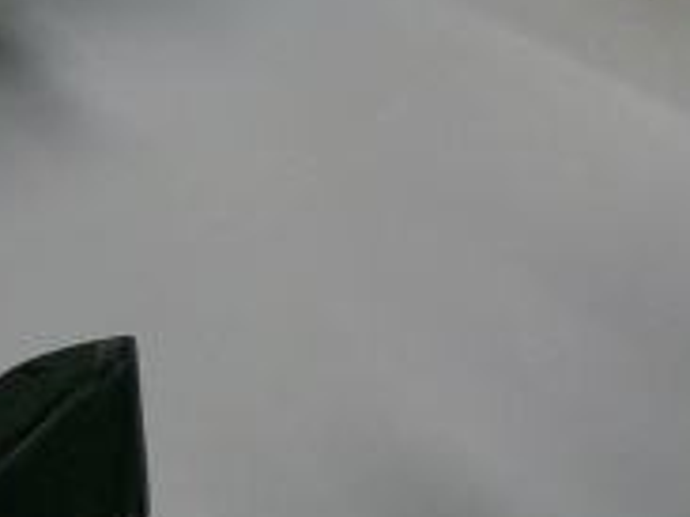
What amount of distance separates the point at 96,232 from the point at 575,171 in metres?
0.14

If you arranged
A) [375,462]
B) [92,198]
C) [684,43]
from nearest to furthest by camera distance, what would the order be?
[375,462] < [684,43] < [92,198]

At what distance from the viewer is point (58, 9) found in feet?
1.17

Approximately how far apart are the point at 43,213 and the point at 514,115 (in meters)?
0.15

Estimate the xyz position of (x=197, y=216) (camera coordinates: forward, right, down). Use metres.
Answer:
(0.244, -0.041, -0.012)

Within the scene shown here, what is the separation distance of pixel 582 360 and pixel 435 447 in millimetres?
37

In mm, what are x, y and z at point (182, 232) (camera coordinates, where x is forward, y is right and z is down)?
(242, -45, -7)

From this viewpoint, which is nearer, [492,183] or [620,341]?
[620,341]

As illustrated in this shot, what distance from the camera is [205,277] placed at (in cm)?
22.7

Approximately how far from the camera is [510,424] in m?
0.17

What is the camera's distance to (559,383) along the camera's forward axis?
0.17 metres

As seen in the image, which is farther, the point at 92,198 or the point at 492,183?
the point at 92,198

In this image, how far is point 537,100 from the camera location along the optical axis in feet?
0.75

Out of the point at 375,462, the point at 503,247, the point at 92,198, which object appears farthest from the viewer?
the point at 92,198

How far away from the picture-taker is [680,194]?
0.19 m

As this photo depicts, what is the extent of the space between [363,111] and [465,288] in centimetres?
7.9

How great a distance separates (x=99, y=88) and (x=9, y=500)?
0.846 ft

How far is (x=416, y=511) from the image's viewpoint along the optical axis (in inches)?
6.38

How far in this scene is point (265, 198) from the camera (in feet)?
0.78

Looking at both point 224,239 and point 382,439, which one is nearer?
point 382,439

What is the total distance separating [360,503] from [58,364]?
0.10 m

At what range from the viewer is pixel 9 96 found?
32.2 cm

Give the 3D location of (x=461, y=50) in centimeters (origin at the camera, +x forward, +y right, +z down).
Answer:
(25.4, 3.7, -6.4)
